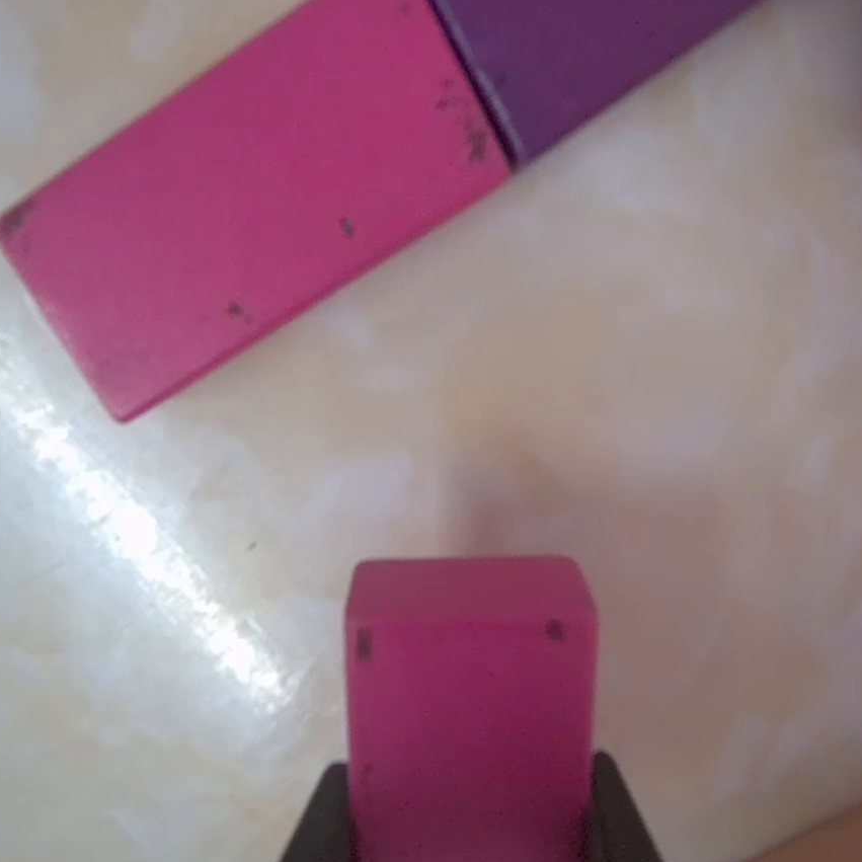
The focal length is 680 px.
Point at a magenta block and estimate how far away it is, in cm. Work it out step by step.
Position in the image: (471, 636)
Endpoints: (349, 788), (589, 788)
Apparent size = 589 - 349 = 240 px
True size ≈ 2.8 cm
Depth = focal length * true size / apparent size = 680 * 2.8 / 240 = 7.9 cm
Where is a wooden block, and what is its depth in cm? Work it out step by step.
Position in the image: (323, 147)
Endpoints: (48, 320), (455, 58)
Apparent size = sqrt((455 - 48)^2 + (320 - 58)^2) = 484 px
True size ≈ 6.0 cm
Depth = focal length * true size / apparent size = 680 * 6.0 / 484 = 8.4 cm
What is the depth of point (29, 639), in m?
0.113
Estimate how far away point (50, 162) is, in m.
0.098
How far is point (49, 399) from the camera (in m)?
0.105
